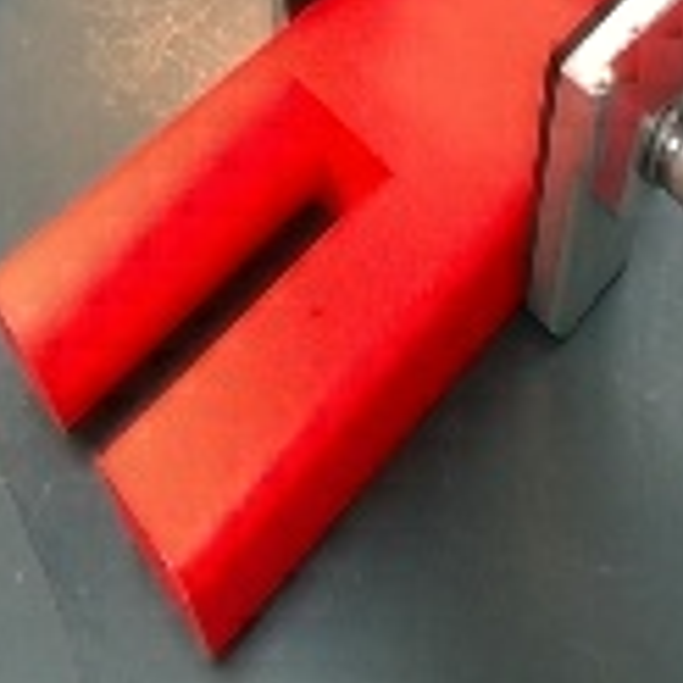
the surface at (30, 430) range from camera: 133 millimeters.
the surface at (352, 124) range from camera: 141 millimeters.
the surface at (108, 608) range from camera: 120 millimeters.
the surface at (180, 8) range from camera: 174 millimeters.
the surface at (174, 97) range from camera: 163 millimeters.
